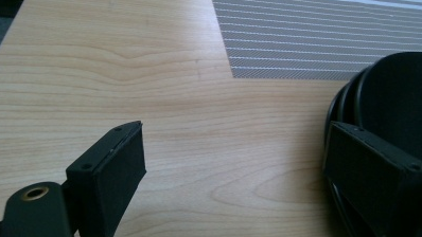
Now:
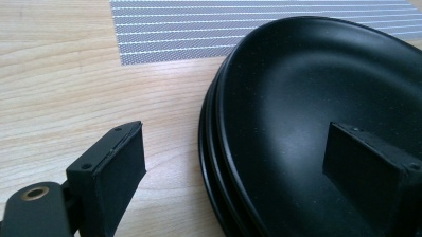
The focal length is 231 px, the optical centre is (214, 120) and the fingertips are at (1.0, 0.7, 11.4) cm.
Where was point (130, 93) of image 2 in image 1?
[244, 105]
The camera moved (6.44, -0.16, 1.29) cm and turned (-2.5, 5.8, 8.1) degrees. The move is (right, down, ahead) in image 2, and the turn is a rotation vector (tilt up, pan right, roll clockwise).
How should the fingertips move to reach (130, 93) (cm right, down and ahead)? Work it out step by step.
Same point in image 1: (244, 105)
Lens distortion: small
With the camera's turn undone = (244, 105) rotated by (2.5, -5.8, -8.1) degrees = (217, 93)
Shift in x = 217 - 130 = 87 px
Pixels from centre = 217 - 214 = 3 px
Depth = (focal length * move right - pixels from centre * move ahead) / shift = (231 * 6.44 - 3 * 1.29) / 87 = (1487.64 - 3.87) / 87 = 1483.77 / 87 = 17.1 cm
Right of the camera = (x - centre x) * depth / focal length = (130 - 214) * 17.1 / 231 = -6.2 cm
Down from the camera = (y - centre y) * depth / focal length = (93 - 120) * 17.1 / 231 = -2.0 cm
From the fingertips = (right, down, depth) - fingertips = (-6.2, -2.0, 17.1) - (1.0, 0.7, 11.4) = (-7.2, -2.7, 5.7) cm
Between the fingers? no
